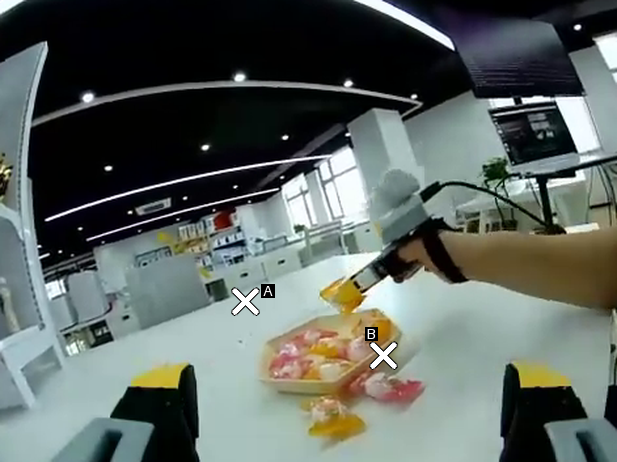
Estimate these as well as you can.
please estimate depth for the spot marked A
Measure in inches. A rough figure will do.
38
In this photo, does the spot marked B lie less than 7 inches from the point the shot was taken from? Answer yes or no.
no
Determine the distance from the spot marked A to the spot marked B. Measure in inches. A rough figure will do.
29
